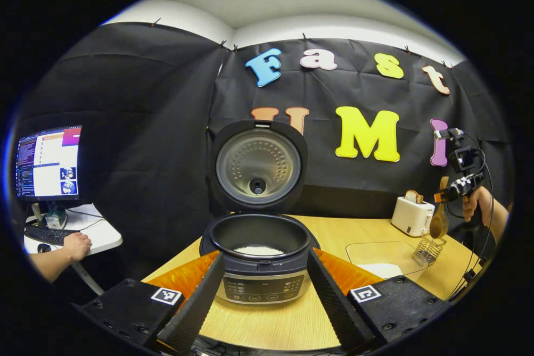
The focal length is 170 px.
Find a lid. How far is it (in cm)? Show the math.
Position in the image: (258, 165)
Edge pixels: (211, 164), (305, 168)
Span in pixels = sqrt((305 - 211)^2 + (168 - 164)^2) = 94 px
Real span: about 21.5 cm
Distance = focal length * real span / span in pixels = 170 * 21.5 / 94 = 38.9 cm
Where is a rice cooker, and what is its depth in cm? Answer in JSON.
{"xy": [270, 278], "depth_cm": 19.1}
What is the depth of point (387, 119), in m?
0.621
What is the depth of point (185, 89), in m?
0.765
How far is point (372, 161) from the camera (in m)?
0.697
